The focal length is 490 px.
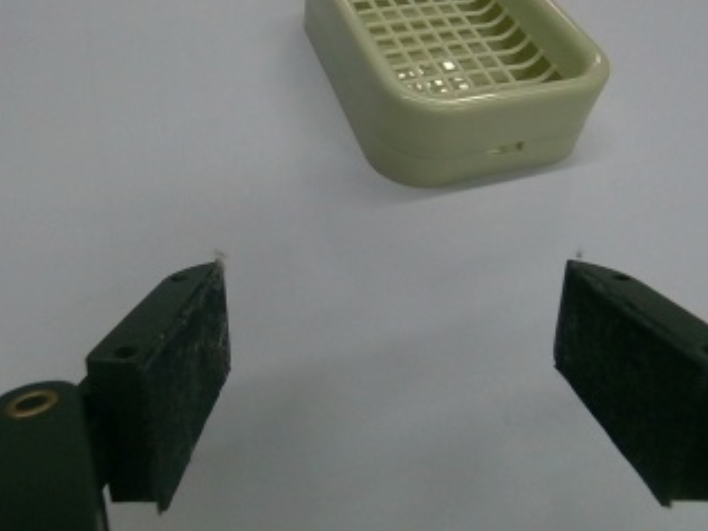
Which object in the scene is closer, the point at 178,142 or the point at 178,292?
the point at 178,292

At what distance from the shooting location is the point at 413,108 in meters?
0.150

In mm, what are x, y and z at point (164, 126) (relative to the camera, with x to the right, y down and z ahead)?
(-71, -52, 180)

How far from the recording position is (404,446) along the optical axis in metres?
0.122

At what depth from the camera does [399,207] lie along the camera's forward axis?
167 millimetres

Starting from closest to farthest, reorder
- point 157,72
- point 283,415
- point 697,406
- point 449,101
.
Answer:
point 697,406
point 283,415
point 449,101
point 157,72

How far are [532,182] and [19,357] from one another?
17.2 centimetres

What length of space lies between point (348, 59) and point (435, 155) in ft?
0.164

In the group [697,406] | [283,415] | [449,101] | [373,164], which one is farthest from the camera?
[373,164]

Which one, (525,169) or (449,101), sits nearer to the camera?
(449,101)

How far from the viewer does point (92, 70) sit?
0.195 meters

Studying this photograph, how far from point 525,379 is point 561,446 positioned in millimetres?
19

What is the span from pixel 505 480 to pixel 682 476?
5.5cm

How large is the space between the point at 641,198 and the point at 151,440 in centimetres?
18.0

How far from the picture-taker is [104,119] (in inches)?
7.08

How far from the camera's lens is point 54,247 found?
14.7 centimetres

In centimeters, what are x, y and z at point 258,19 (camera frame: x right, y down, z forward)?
(-4.4, -11.5, 22.5)

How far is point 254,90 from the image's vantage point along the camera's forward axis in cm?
19.6

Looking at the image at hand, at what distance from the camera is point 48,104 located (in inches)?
7.19

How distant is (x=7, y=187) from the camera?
159mm

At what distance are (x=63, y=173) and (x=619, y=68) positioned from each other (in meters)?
0.237

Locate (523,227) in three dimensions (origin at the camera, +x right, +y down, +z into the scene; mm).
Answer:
(57, -13, 166)

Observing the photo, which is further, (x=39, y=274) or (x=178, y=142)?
(x=178, y=142)
